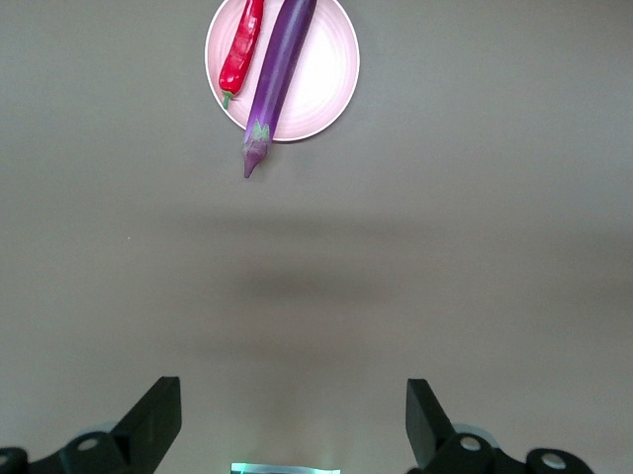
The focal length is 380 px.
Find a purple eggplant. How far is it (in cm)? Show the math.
Pixel: (295, 15)
Endpoints: (258, 81), (287, 90)
Size in the image = √((287 − 258)² + (90 − 81)²) = 30 px
Physical size ≈ 3.8 cm
Distance from the camera = focal length × physical size ÷ size in the image = 380 × 3.8 ÷ 30 = 48.1 cm
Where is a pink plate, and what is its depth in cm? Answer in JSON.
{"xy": [328, 66], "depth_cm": 50.8}
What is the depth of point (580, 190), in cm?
56.0
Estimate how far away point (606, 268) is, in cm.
59.3
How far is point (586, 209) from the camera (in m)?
0.57
